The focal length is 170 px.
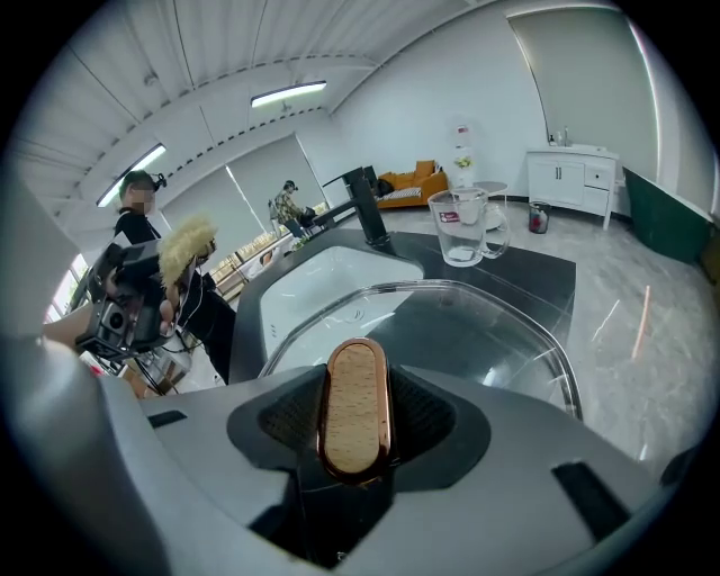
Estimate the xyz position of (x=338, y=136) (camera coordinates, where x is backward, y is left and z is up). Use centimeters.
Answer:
(-341.8, 52.9, 365.1)

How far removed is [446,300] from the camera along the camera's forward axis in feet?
0.650

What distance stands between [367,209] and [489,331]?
34.2cm

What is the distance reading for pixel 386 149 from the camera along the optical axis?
2909 millimetres

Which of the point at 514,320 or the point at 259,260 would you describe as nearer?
the point at 514,320

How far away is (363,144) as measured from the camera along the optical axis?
320.5 cm

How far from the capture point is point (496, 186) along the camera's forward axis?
129.5cm

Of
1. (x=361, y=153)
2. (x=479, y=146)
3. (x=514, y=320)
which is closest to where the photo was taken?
(x=514, y=320)

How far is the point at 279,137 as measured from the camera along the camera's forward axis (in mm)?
2883

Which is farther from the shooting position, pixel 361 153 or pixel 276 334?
pixel 361 153

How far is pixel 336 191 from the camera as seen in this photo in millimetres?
3946

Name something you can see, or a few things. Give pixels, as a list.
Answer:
- wooden handle [353, 377]

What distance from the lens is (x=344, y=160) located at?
3.716m

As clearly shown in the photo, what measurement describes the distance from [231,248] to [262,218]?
38.95 inches

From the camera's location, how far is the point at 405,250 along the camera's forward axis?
1.130ft

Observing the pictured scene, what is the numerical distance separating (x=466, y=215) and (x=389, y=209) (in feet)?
11.630

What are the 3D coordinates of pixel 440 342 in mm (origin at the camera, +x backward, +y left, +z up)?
(-161, -83, -61)

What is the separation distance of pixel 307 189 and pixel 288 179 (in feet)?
1.684
